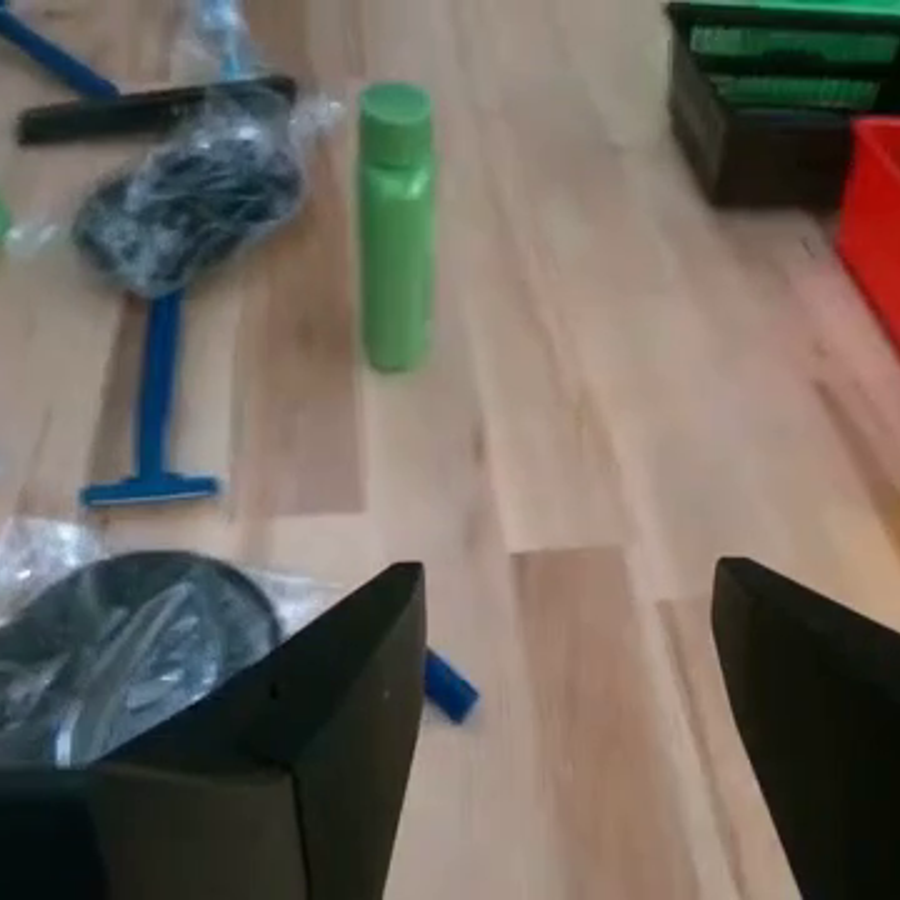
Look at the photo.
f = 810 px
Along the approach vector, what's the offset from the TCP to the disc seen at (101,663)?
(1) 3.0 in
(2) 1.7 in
1
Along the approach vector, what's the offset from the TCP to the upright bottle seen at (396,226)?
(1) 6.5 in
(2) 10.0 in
1
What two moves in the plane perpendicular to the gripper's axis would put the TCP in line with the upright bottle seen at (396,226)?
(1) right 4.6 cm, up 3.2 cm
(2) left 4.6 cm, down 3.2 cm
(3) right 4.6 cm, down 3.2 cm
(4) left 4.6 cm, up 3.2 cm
4
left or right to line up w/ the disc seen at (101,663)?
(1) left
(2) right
1
